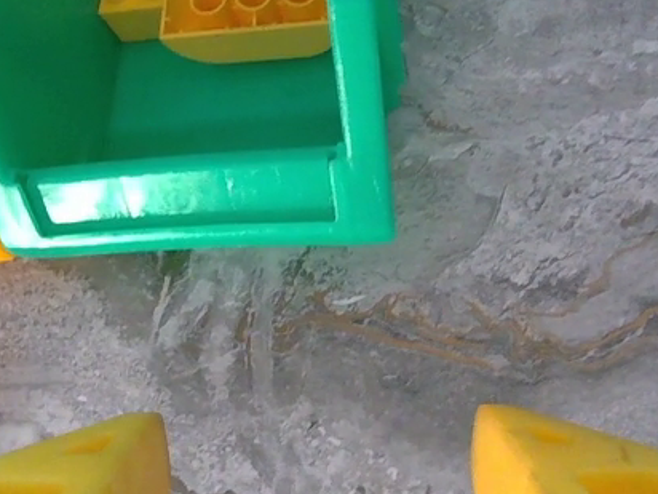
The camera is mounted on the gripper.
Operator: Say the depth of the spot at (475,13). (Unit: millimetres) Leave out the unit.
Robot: 215
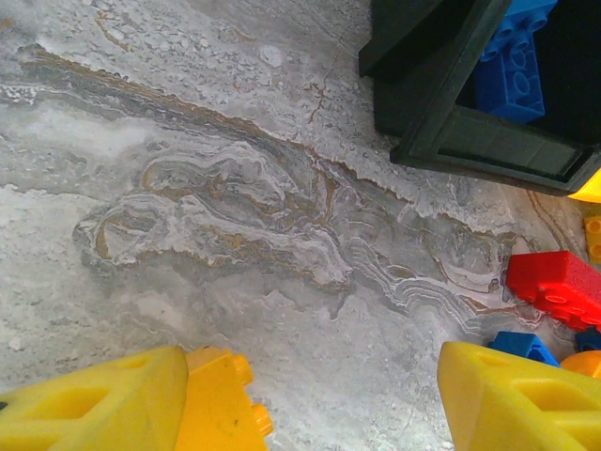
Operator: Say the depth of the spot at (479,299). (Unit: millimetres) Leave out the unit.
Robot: 195
